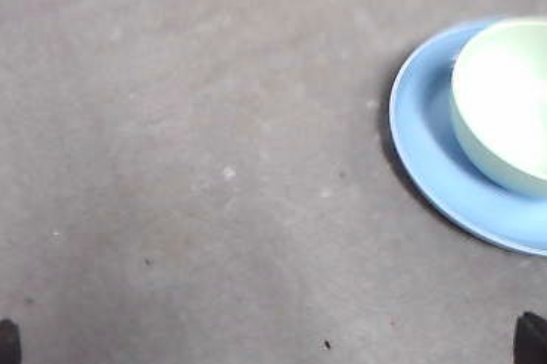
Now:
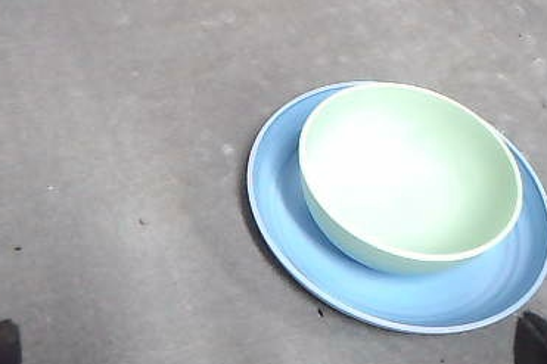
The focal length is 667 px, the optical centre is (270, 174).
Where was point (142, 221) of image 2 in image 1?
[147, 261]
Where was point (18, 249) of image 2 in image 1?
[30, 302]
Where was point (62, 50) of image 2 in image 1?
[56, 76]
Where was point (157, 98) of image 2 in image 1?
[154, 121]
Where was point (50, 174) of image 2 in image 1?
[55, 218]
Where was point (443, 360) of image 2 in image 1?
out of view
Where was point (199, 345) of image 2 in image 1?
out of view
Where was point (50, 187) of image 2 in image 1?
[56, 232]
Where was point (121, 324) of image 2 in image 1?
out of view
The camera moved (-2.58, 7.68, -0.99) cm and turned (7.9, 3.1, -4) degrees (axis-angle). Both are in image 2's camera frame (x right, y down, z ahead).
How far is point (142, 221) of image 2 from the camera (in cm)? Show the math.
In image 1: (147, 261)
Lens distortion: small
Without the rotation = (147, 261) rotated by (-7.9, -3.1, 4) degrees = (96, 348)
Parallax in y = 348 - 221 = 127 px
Pixels from centre = 348 - 174 = 174 px
Depth = (focal length · move down - pixels from centre · move ahead) / parallax = (667 · 7.68 - 174 · (-0.99)) / 127 = (5122.56 - (-172.26)) / 127 = 5294.82 / 127 = 41.7 cm
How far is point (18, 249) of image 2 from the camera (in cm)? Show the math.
In image 1: (30, 302)
Lens distortion: small
Without the rotation = (30, 302) rotated by (-7.9, -3.1, 4) degrees = (-33, 385)
Parallax in y = 385 - 249 = 136 px
Pixels from centre = 385 - 174 = 211 px
Depth = (focal length · move down - pixels from centre · move ahead) / parallax = (667 · 7.68 - 211 · (-0.99)) / 136 = (5122.56 - (-208.89)) / 136 = 5331.45 / 136 = 39.2 cm
